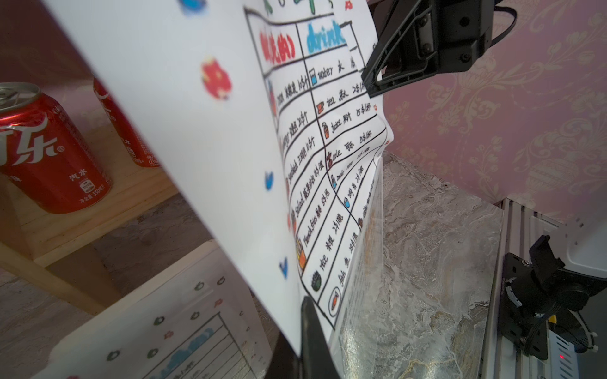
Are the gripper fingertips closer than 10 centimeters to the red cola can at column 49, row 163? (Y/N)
N.
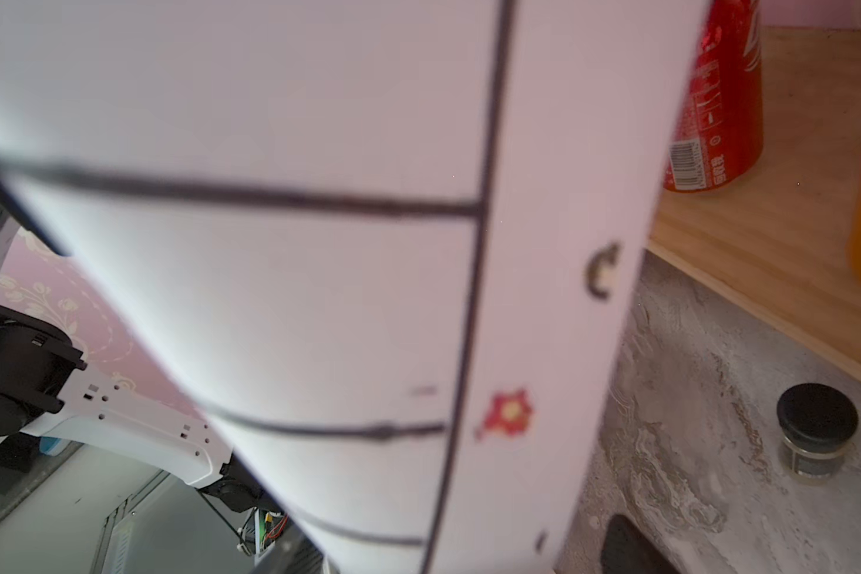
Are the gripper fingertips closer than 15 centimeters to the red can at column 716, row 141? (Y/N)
N.
